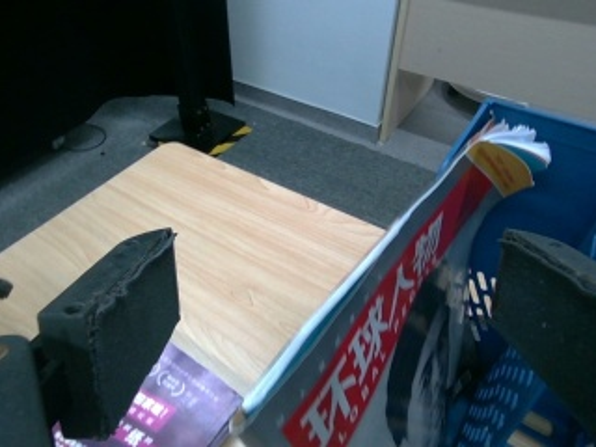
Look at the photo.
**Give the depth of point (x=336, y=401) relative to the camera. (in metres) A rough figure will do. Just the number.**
0.15

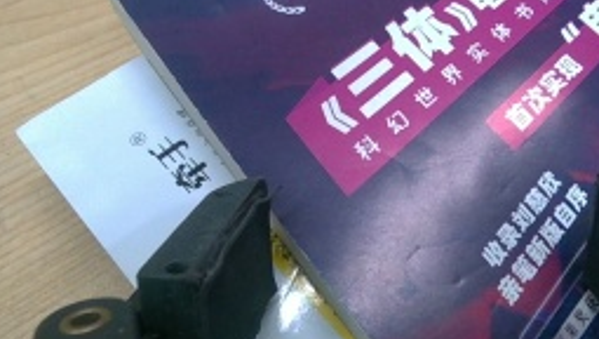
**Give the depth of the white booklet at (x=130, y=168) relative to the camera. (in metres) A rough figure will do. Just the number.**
0.12

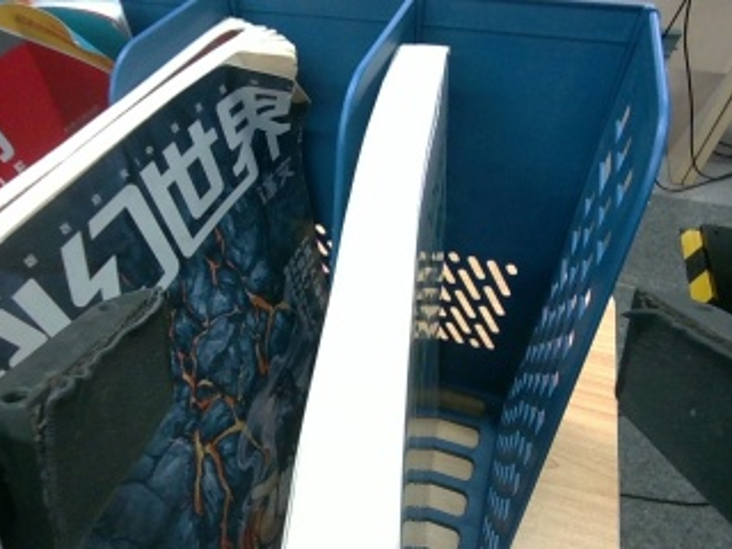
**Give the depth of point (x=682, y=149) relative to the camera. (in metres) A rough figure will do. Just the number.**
1.41

